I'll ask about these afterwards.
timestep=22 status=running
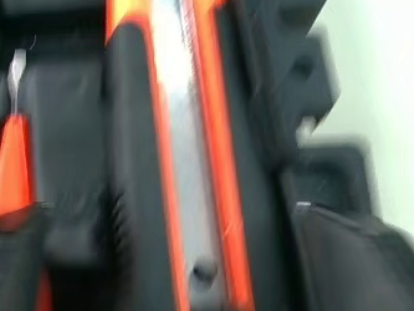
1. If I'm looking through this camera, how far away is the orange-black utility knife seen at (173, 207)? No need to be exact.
4 in
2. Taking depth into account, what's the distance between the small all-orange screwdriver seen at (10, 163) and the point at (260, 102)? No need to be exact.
2 in
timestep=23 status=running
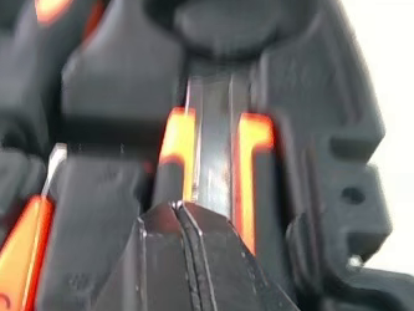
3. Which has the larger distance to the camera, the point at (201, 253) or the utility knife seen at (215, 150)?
The utility knife seen at (215, 150)
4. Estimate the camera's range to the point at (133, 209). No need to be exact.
4 in
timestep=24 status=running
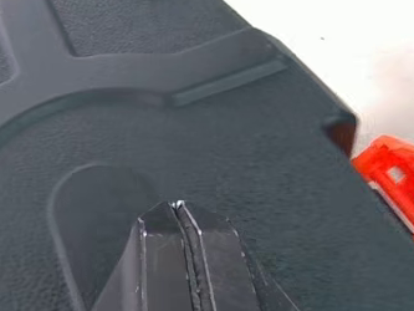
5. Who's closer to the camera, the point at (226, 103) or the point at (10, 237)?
The point at (10, 237)
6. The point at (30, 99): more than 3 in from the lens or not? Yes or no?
Yes
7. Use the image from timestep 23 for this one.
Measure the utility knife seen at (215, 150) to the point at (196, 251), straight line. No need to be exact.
2 in
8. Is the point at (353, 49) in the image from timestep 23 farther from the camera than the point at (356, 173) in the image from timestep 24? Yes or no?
Yes
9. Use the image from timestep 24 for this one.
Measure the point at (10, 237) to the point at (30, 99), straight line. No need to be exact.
2 in
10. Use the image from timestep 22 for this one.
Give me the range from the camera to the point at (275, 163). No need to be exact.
4 in
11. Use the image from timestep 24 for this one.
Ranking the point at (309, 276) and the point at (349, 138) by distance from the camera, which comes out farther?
The point at (349, 138)
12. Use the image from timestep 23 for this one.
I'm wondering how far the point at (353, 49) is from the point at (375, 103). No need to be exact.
1 in
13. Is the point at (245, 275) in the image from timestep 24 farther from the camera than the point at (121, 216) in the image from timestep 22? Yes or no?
No
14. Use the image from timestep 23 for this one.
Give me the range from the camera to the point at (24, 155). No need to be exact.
5 in
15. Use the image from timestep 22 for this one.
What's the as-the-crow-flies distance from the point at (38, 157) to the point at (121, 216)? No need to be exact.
1 in
